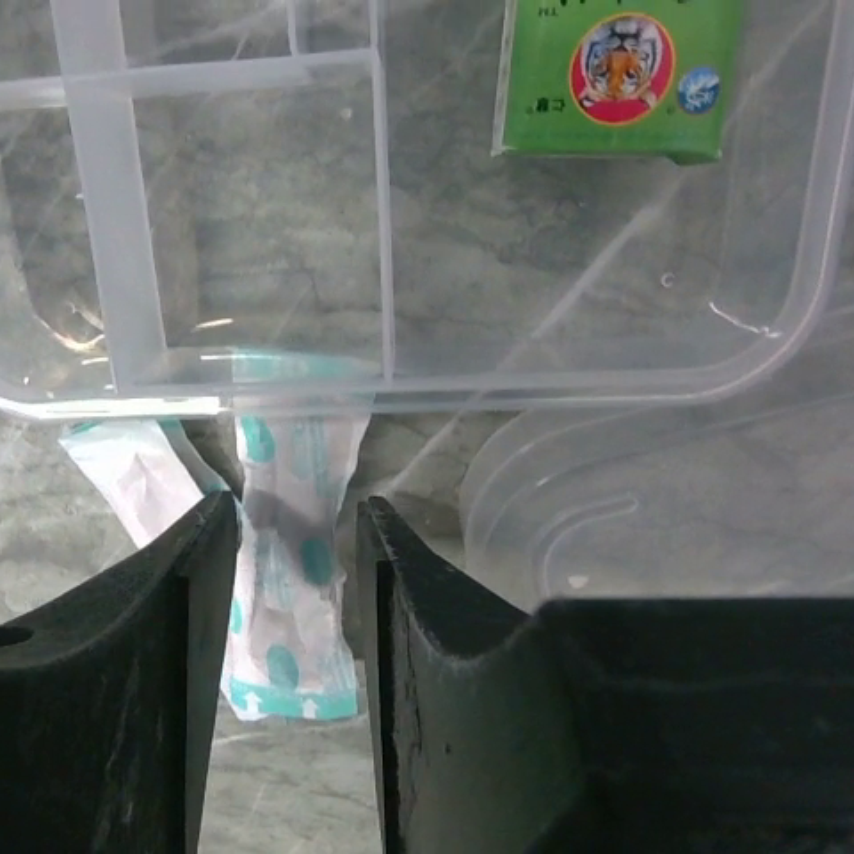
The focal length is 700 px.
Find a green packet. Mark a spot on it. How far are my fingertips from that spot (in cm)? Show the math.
Where the fingertips would meet: pixel (308, 501), depth ~ 14.9 cm
Green packet: pixel (604, 79), depth ~ 10.5 cm
Ahead = object depth - fingertip depth = 10.5 - 14.9 = -4.4 cm
Right of the fingertips ~ 4.6 cm
Down from the fingertips ~ -6.9 cm
Distance = sqrt(ahead**2 + right**2 + down**2) = sqrt((-4.4)**2 + 4.6**2 + (-6.9)**2) = 9.4 cm
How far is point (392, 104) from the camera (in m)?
0.131
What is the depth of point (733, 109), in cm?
12.6
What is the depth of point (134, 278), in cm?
14.5
